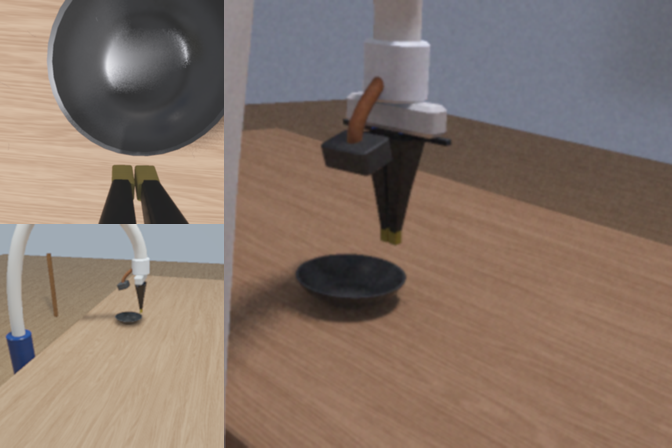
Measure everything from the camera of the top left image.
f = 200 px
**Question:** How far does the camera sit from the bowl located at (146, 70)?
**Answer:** 134 mm

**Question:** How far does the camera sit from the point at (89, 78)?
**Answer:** 135 mm

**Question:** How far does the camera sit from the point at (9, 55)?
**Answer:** 139 mm

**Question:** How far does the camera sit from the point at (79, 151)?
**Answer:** 160 mm

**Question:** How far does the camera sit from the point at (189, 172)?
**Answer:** 161 mm

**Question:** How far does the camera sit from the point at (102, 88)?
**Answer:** 139 mm

